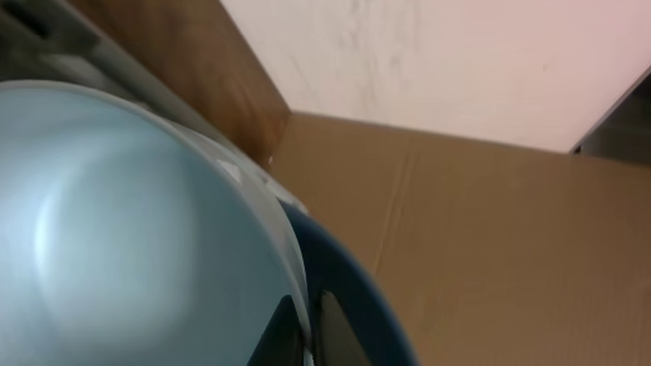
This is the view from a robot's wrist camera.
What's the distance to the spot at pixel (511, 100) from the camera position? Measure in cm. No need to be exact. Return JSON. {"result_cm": 41}
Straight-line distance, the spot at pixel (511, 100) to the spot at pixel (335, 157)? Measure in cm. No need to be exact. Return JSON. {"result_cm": 22}
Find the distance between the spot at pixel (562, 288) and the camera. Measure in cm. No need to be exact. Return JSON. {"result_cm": 45}
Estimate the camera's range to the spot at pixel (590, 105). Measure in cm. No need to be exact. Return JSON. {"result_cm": 39}
